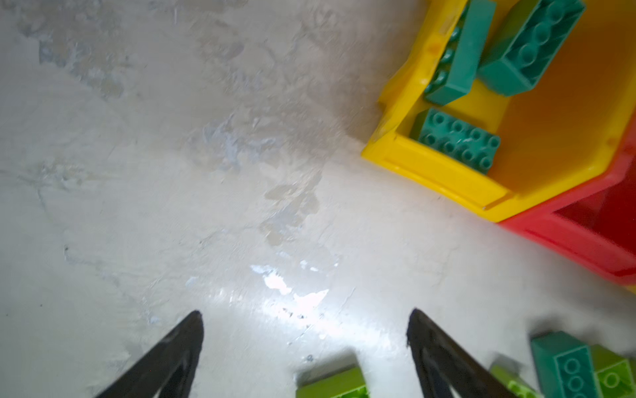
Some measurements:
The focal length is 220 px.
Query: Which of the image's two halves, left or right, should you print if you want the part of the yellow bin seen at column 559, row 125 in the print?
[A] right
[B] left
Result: [A] right
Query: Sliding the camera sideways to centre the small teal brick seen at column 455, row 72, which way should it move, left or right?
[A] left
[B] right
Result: [B] right
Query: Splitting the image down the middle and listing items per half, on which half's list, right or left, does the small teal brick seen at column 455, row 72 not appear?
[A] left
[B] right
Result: [A] left
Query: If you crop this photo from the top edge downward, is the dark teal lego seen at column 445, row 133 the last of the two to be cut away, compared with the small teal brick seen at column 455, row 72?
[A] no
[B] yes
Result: [B] yes
